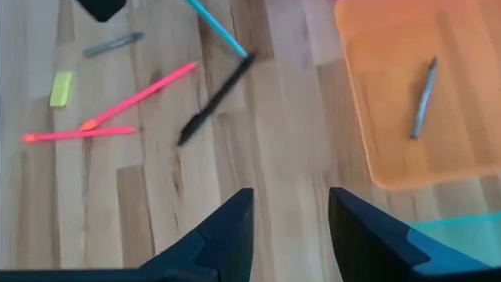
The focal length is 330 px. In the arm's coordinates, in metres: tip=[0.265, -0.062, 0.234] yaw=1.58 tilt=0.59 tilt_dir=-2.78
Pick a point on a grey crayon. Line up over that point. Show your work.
Grey crayon: at (419, 120)
Spot straight below the gripper: (327, 206)
Gap right in the picture ≈ 0.096 m
Gap up in the picture ≈ 0.087 m
Picture right, in the arm's axes = (cos(yaw), sin(yaw)) = (cos(1.58), sin(1.58)) = (-0.009, 1.000)
Picture up, in the arm's axes = (-sin(yaw), cos(yaw)) = (-1.000, -0.009)
Move = gap right · picture right + gap up · picture up = 0.096 · (-0.009, 1.000) + 0.087 · (-1.000, -0.009) = (-0.088, 0.095) m
Goal = tip + move = (0.265, -0.062) + (-0.088, 0.095) = (0.177, 0.033) m
Distance to move = √((-0.088)² + 0.095²) = 0.129 m
Lined up before moving (within 0.02 m)? 0.129 ≥ 0.02, so no
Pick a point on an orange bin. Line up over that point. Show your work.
Orange bin: at (485, 16)
Spot straight below the gripper: (327, 206)
Gap right in the picture ≈ 0.169 m
Gap up in the picture ≈ 0.196 m
Picture right, in the arm's axes = (cos(yaw), sin(yaw)) = (cos(1.58), sin(1.58)) = (-0.009, 1.000)
Picture up, in the arm's axes = (-sin(yaw), cos(yaw)) = (-1.000, -0.009)
Move = gap right · picture right + gap up · picture up = 0.169 · (-0.009, 1.000) + 0.196 · (-1.000, -0.009) = (-0.198, 0.167) m
Goal = tip + move = (0.265, -0.062) + (-0.198, 0.167) = (0.067, 0.105) m
Distance to move = √((-0.198)² + 0.167²) = 0.259 m
Lined up before moving (within 0.02 m)? 0.259 ≥ 0.02, so no
